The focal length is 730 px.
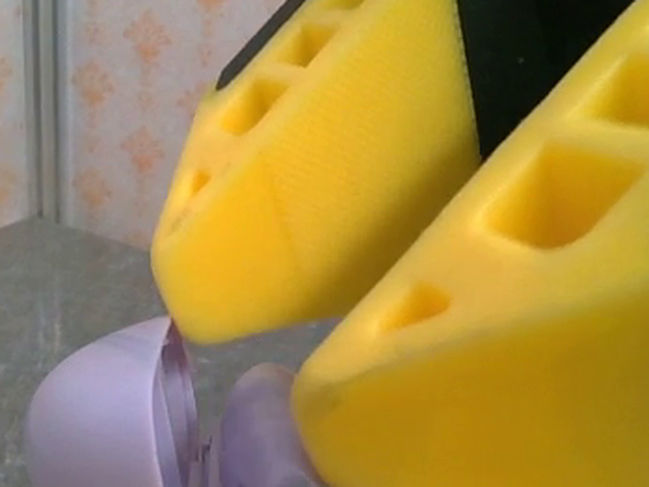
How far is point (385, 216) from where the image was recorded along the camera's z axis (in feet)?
0.361

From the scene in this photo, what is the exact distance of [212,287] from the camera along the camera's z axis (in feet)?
0.314

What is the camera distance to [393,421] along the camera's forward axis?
0.202ft

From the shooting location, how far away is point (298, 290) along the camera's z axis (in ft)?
0.341

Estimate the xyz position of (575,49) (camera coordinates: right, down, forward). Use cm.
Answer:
(4.0, -3.1, 12.2)

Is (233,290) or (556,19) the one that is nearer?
(233,290)

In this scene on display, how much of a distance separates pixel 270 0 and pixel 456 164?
0.668 metres

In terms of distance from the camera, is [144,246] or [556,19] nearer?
[556,19]

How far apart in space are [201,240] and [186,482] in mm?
31

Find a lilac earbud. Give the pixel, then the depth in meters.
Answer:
[263, 458], 0.073 meters

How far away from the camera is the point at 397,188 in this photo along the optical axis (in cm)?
11.0

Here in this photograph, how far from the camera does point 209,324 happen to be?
9.7 cm

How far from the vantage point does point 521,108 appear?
121 millimetres

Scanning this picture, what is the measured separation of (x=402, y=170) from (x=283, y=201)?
0.068ft

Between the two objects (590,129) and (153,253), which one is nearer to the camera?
(590,129)

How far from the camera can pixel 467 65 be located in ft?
0.368

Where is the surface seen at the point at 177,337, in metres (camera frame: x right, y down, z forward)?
(-0.018, 0.012, 0.089)
